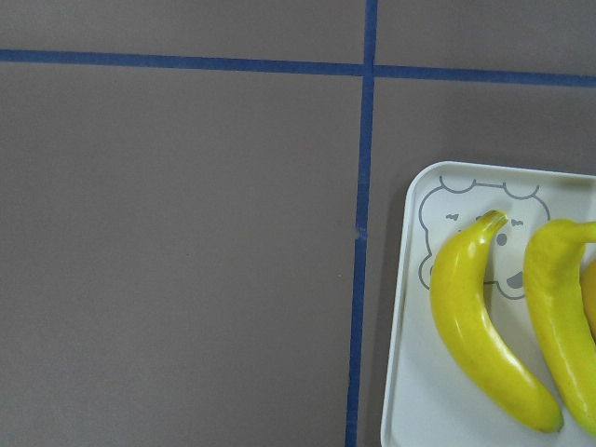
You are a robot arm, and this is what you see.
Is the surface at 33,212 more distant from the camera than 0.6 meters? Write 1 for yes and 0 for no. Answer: 0
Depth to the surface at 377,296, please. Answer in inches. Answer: approximately 14.9 inches
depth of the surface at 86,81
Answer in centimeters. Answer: approximately 36.2 centimeters
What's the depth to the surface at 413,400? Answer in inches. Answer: approximately 15.0 inches
